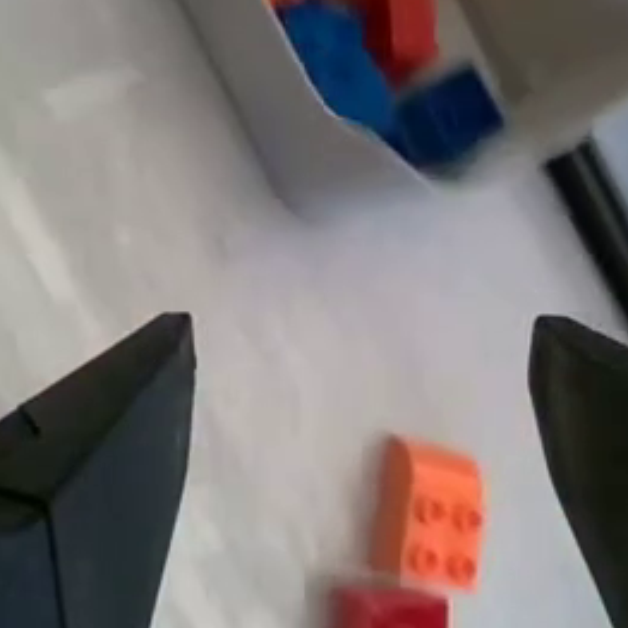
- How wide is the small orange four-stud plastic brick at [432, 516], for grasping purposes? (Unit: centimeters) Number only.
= 3.8
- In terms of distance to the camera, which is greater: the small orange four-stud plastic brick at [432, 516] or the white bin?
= white bin
